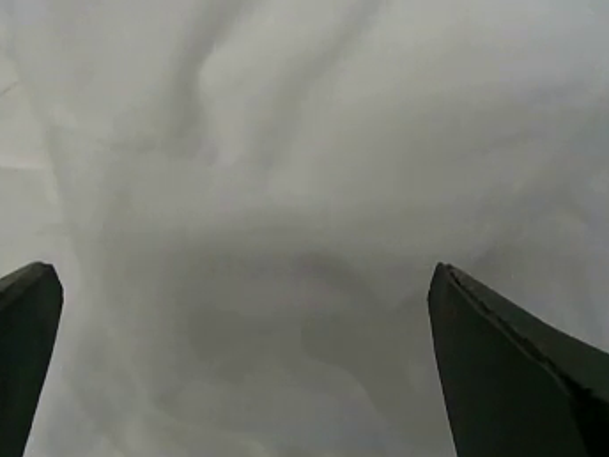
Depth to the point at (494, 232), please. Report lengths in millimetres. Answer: Somewhere near 221 millimetres.
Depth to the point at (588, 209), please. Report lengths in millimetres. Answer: Somewhere near 215 millimetres.
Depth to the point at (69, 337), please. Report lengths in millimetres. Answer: Somewhere near 254 millimetres.
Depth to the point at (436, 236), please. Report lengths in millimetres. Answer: Somewhere near 224 millimetres.
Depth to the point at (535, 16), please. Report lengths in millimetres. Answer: Somewhere near 199 millimetres.
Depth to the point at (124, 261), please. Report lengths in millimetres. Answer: Somewhere near 239 millimetres.
